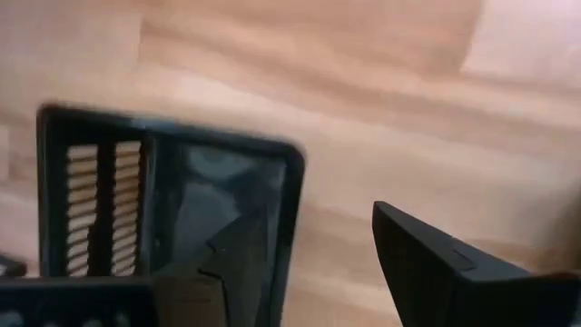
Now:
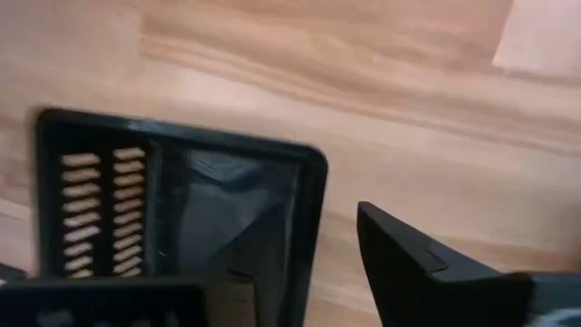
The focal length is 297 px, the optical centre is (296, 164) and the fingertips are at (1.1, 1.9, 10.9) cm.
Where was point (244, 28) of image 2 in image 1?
[236, 31]
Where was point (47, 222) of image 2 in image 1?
[47, 213]
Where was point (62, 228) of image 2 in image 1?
[63, 218]
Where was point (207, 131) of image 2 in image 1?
[197, 126]
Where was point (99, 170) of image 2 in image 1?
[98, 163]
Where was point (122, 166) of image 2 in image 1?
[119, 160]
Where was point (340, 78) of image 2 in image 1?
[323, 81]
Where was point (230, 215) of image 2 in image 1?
[219, 208]
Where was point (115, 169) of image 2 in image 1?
[114, 162]
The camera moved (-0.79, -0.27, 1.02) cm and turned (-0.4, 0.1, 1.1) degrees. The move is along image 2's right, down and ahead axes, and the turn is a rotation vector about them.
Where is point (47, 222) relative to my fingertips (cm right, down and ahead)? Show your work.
In image 1: (47, 213)
Lens distortion: small
Corrected for the turn = (47, 213) rotated by (0.4, -0.1, -1.1) degrees = (47, 216)
Shift in y = 216 - 222 = -6 px, too small to triangulate
Depth ≈ 11.5 cm
Right of the camera ≈ -9.8 cm
Down from the camera ≈ 2.3 cm
From the fingertips = (right, down, depth) - fingertips = (-9.8, 2.3, 11.5) - (1.1, 1.9, 10.9) = (-10.9, 0.4, 0.6) cm
Would the fingertips close on that exact spot? no
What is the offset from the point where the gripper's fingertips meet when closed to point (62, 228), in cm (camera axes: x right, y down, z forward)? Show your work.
In image 1: (63, 218)
Lens distortion: small
Corrected for the turn = (63, 218) rotated by (0.4, -0.1, -1.1) degrees = (64, 220)
Shift in y = 220 - 228 = -8 px, too small to triangulate
Depth ≈ 12.1 cm
Right of the camera ≈ -9.7 cm
Down from the camera ≈ 2.6 cm
From the fingertips = (right, down, depth) - fingertips = (-9.7, 2.6, 12.1) - (1.1, 1.9, 10.9) = (-10.8, 0.7, 1.2) cm
Would the fingertips close on that exact spot? no
